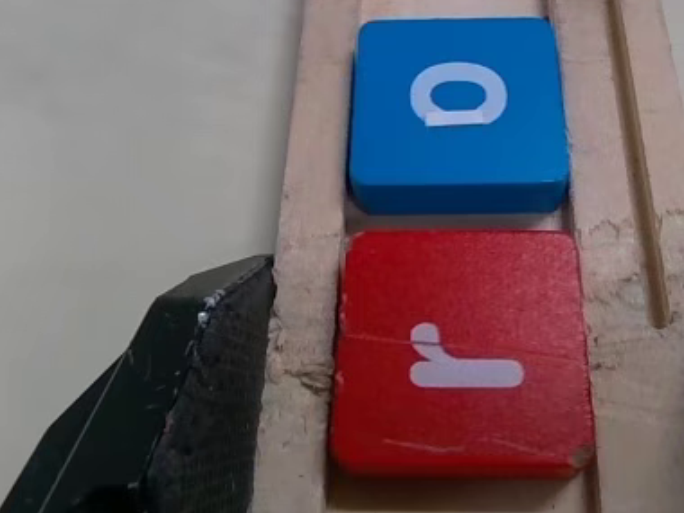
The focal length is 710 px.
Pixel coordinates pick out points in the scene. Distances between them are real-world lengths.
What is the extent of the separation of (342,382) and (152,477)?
28mm

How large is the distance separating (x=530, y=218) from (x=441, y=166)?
0.59 inches

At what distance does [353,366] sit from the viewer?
0.087m

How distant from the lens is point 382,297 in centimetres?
9.0

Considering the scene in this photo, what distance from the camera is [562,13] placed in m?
0.113

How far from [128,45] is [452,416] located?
88 mm

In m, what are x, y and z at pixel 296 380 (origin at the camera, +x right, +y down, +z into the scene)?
(-0.006, 0.016, 0.092)

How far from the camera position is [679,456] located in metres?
0.082

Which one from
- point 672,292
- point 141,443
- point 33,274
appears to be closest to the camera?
point 141,443

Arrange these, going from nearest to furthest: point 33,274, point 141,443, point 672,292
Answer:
point 141,443 < point 672,292 < point 33,274

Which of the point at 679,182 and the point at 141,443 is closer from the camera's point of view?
the point at 141,443

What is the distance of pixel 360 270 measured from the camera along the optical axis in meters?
0.092

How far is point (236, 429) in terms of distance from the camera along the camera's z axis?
0.085 m

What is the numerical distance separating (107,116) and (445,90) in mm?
58

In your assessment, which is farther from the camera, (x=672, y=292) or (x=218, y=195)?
(x=218, y=195)

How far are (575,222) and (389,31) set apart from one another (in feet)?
0.133

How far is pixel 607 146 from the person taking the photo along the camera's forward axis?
0.334 feet

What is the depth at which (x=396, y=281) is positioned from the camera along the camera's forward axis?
0.298 ft

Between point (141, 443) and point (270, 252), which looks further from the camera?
point (270, 252)

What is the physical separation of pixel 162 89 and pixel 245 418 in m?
0.063

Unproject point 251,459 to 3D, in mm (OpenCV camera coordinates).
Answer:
(-11, 24, 88)

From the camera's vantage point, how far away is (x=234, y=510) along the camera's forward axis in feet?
0.276

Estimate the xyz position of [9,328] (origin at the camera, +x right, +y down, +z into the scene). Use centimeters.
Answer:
(-4.7, 1.0, 10.8)
